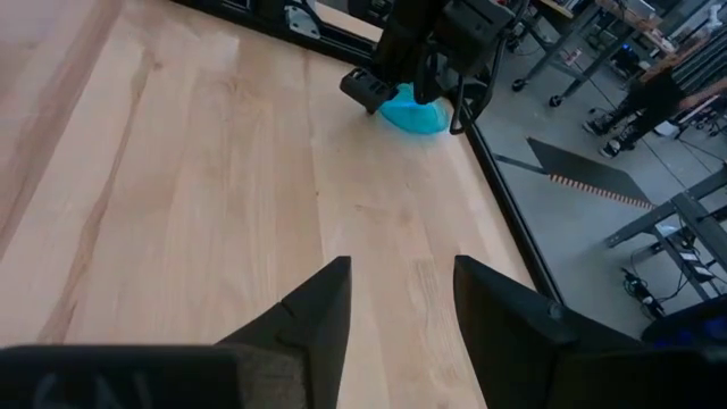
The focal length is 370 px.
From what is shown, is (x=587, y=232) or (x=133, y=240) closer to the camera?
(x=133, y=240)

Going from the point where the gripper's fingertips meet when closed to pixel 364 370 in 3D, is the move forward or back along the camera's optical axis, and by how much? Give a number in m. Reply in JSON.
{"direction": "forward", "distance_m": 0.202}

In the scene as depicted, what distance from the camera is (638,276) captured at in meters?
2.495

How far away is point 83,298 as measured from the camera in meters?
0.250

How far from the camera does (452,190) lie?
0.533 metres

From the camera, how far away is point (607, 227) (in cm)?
273.5

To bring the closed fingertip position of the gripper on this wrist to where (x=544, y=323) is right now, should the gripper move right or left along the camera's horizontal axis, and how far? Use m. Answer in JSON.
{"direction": "right", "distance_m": 0.022}

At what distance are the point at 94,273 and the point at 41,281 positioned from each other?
29 millimetres

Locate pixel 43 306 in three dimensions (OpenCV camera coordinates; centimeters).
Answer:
(-21.0, 6.5, 23.8)

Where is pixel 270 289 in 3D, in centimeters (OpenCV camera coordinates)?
(-8.1, 7.0, 31.7)

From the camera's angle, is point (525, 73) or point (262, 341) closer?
point (262, 341)

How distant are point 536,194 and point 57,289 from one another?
2.669m

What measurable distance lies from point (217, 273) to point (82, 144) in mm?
166

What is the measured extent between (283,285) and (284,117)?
22.9cm

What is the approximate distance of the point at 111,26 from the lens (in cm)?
42.1

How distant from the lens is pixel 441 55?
0.441 m

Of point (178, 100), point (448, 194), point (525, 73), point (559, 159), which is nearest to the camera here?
point (178, 100)

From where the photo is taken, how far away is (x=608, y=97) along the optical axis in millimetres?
4768

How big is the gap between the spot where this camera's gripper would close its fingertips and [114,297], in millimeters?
246

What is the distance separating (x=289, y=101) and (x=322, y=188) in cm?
14.5

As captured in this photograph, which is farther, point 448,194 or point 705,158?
point 705,158

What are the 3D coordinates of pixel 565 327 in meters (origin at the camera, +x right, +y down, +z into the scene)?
(0.035, 0.021, 0.064)

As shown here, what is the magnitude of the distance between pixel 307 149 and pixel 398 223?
14.1cm

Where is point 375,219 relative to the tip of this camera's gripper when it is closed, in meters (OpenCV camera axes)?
(0.001, -0.004, 0.316)

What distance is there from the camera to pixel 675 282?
8.707ft

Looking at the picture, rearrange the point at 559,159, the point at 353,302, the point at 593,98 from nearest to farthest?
the point at 353,302, the point at 559,159, the point at 593,98

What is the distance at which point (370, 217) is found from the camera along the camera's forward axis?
0.425m
